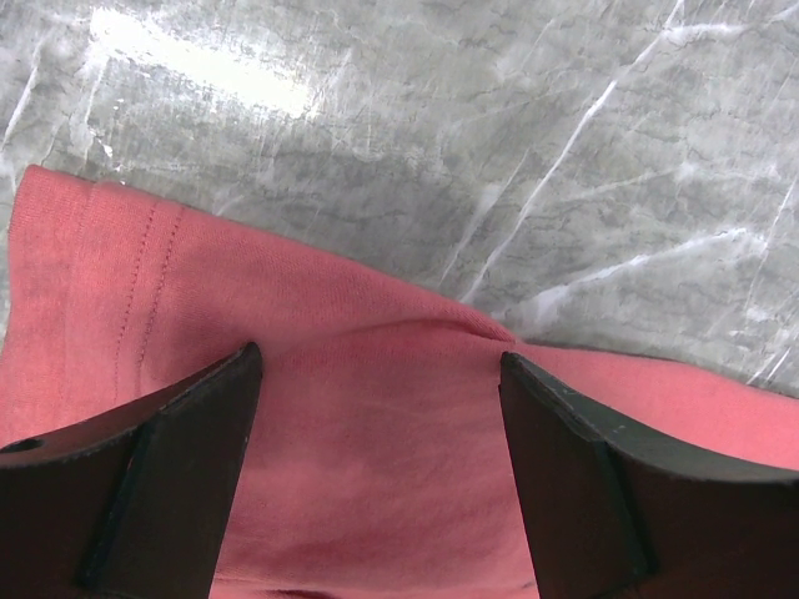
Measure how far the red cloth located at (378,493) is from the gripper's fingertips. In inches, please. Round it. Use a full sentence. The red cloth located at (378,493) is located 2 inches from the end effector's fingertips.
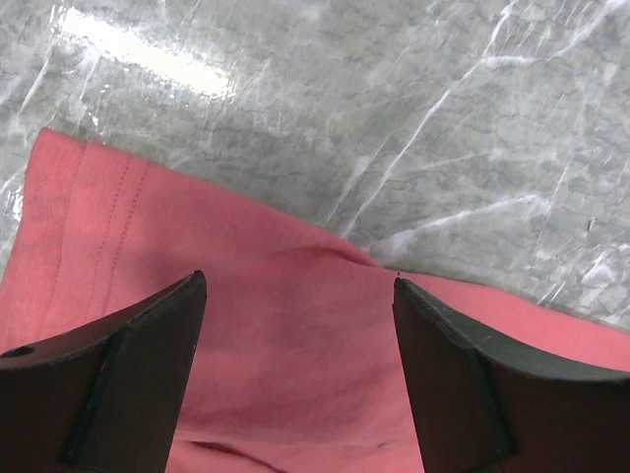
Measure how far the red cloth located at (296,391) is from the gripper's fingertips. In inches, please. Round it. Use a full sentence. The red cloth located at (296,391) is located 3 inches from the end effector's fingertips.
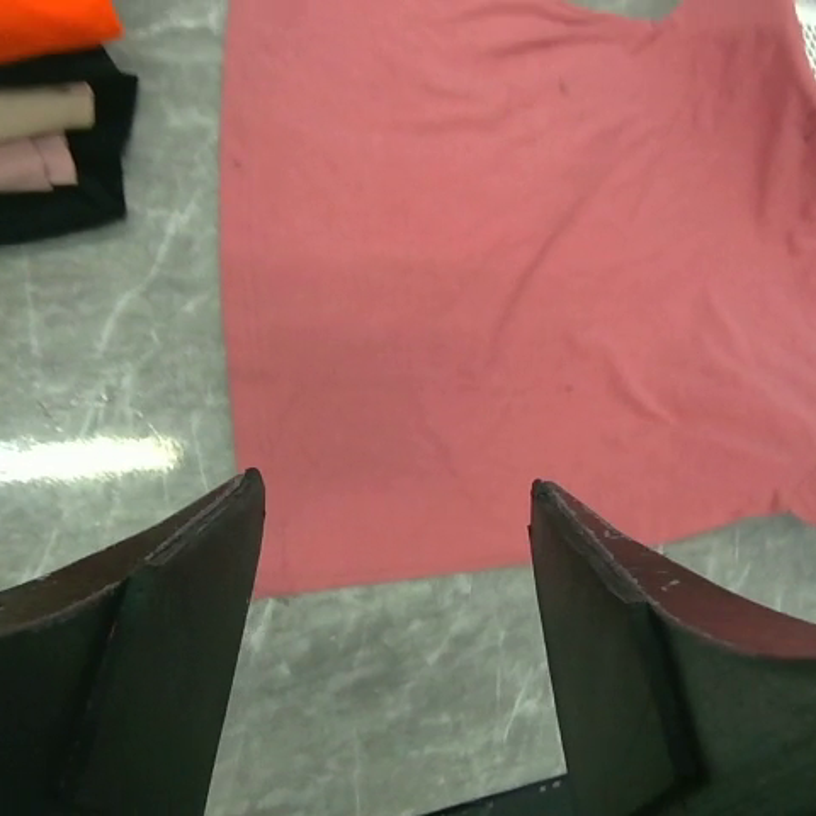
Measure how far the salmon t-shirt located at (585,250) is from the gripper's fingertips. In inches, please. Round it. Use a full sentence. The salmon t-shirt located at (585,250) is located 18 inches from the end effector's fingertips.
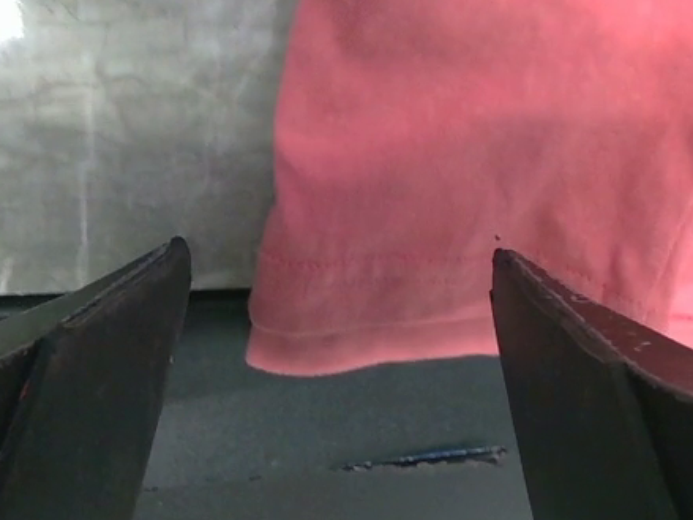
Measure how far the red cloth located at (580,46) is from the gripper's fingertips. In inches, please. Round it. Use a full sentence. The red cloth located at (580,46) is located 3 inches from the end effector's fingertips.
